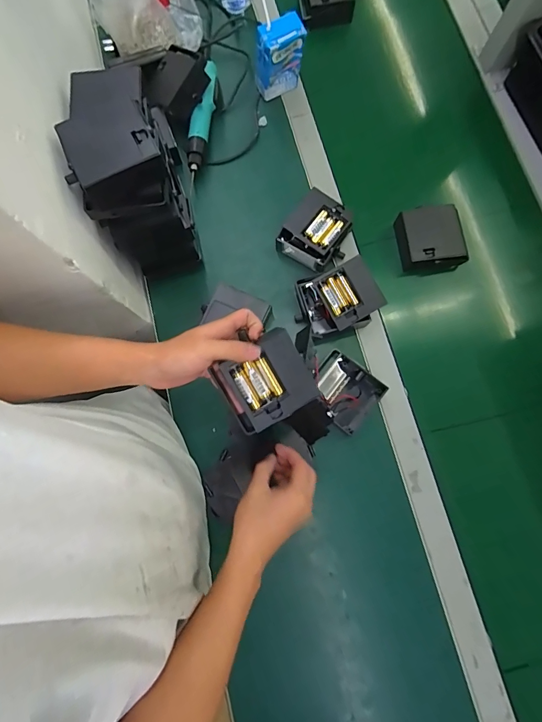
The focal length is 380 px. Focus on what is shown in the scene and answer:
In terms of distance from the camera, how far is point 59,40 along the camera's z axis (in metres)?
0.473

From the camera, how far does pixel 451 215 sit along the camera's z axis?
23.02 inches

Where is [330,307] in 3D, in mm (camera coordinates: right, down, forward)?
(85, -78, 546)

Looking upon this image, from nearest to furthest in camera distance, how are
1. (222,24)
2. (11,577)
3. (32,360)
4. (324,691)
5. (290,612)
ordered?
(11,577)
(32,360)
(324,691)
(290,612)
(222,24)

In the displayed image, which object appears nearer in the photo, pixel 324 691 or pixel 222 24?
pixel 324 691

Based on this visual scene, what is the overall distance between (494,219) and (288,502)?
2.614ft

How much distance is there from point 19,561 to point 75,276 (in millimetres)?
275

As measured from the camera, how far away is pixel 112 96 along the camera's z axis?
0.405 meters

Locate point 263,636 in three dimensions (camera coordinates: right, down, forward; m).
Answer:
(-0.012, 0.391, 0.570)

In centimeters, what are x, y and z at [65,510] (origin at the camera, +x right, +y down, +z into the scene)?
(-14.0, 10.0, 26.0)

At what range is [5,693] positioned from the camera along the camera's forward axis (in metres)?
0.189

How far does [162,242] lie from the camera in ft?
1.613

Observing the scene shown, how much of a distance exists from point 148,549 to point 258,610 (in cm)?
35.3

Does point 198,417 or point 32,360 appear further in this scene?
point 198,417

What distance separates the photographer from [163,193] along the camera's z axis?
40.7cm

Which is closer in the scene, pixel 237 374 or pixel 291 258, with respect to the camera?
pixel 237 374

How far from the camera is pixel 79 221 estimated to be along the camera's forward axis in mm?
408

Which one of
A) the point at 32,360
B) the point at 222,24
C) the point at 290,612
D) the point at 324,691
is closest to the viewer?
the point at 32,360

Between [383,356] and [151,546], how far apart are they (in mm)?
402

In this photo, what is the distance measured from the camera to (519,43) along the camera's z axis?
1.966ft

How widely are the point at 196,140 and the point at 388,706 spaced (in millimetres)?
854

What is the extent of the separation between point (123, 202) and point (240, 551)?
0.390 metres

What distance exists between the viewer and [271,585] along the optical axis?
603 mm
